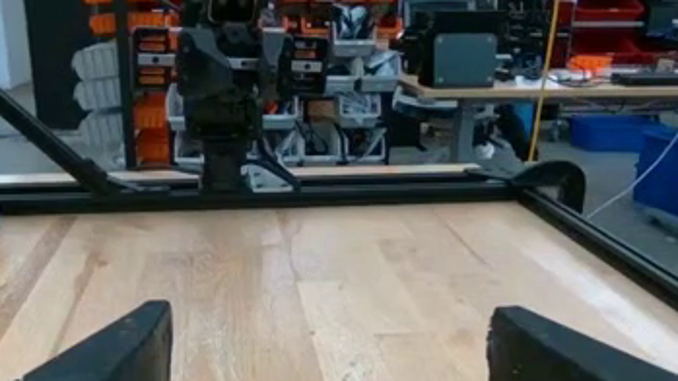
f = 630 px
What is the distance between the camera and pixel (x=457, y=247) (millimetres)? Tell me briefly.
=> Pixel (x=457, y=247) lies at roughly 657 mm from the camera.
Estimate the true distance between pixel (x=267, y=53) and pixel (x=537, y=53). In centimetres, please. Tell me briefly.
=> distance from pixel (x=267, y=53) to pixel (x=537, y=53) is roughly 240.0 cm
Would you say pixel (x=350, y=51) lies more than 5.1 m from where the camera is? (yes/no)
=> no
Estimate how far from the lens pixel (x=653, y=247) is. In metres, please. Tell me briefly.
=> From where the picture was taken, pixel (x=653, y=247) is about 3.033 m away.
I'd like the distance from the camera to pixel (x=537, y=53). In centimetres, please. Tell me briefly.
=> Pixel (x=537, y=53) sits 275.9 cm from the camera.
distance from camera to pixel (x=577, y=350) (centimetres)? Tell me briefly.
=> Relative to the camera, pixel (x=577, y=350) sits at a depth of 8.7 cm.
